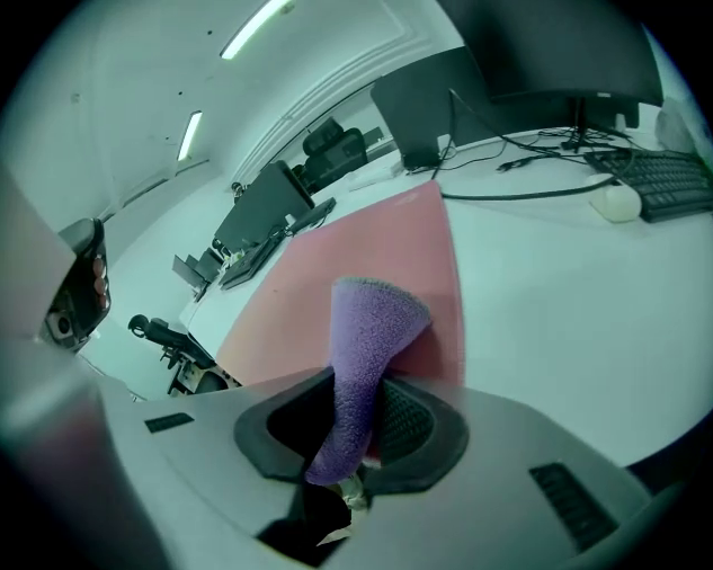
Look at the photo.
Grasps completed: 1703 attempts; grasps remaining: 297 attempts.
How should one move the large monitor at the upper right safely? Disconnect its cables and support its stand.
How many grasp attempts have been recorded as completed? 1703 attempts
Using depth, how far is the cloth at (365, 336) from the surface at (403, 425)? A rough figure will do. Approximately 2 inches
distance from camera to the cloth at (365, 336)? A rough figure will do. Approximately 3 inches
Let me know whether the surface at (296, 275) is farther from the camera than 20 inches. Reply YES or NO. NO
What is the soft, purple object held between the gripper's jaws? It is a purple cloth.
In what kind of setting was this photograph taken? An office
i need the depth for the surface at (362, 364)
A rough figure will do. Approximately 3 inches
